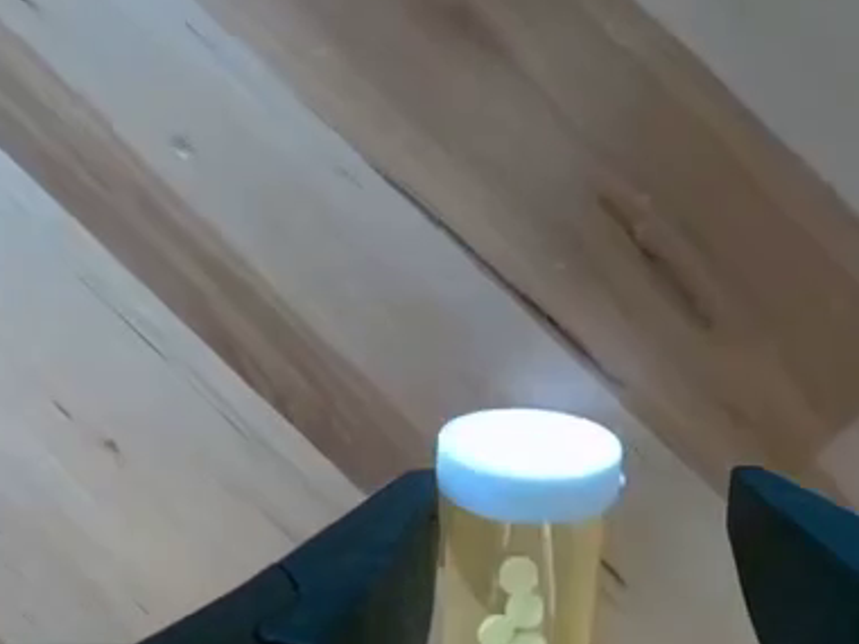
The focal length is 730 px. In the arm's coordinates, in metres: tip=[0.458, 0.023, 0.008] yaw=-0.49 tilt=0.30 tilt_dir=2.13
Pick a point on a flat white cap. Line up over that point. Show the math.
Flat white cap: pixel (530, 462)
Where the gripper would land: (595, 496)
Offset right in the picture ≈ -0.009 m
Offset up in the picture ≈ 0.006 m
Picture right, in the arm's axes = (cos(yaw), sin(yaw)) = (cos(-0.49), sin(-0.49)) = (0.882, -0.471)
Picture up, in the arm's axes = (-sin(yaw), cos(yaw)) = (0.471, 0.882)
Move = offset right × picture right + offset up × picture up = -0.009 × (0.882, -0.471) + 0.006 × (0.471, 0.882) = (-0.005, 0.010) m
Target = tip + move = (0.458, 0.023) + (-0.005, 0.010) = (0.453, 0.033) m
Distance to move = √((-0.005)² + 0.010²) = 0.011 m
Lined up already (within 0.02 m)? 0.011 < 0.02, so yes
